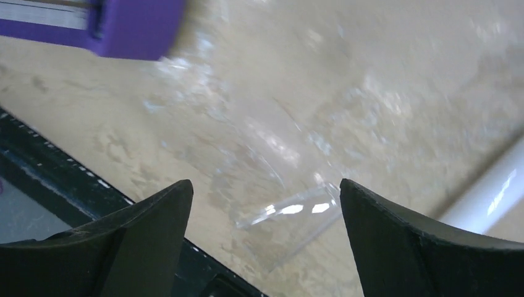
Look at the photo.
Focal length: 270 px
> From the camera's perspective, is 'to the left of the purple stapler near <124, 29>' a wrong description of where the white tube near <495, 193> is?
yes
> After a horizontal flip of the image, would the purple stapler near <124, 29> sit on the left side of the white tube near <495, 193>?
no
